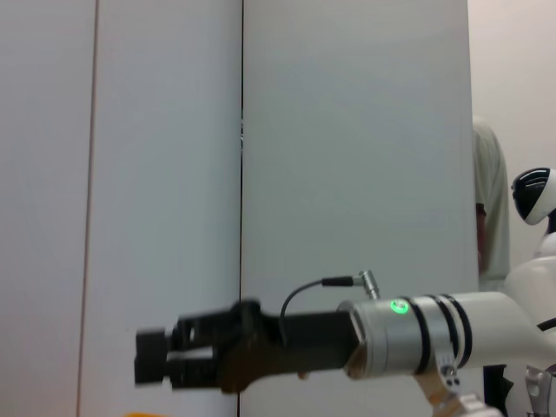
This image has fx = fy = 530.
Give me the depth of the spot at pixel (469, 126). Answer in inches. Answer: The spot at pixel (469, 126) is at a depth of 32.7 in.
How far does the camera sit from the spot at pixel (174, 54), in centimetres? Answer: The spot at pixel (174, 54) sits 76.8 cm from the camera.
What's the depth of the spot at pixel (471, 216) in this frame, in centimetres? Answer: Looking through the camera, the spot at pixel (471, 216) is about 81.7 cm away.
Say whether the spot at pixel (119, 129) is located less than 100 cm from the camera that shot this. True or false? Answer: True
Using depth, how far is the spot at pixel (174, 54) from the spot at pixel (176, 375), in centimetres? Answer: The distance separating the spot at pixel (174, 54) and the spot at pixel (176, 375) is roughly 49.6 cm.
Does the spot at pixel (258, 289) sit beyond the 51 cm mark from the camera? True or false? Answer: True
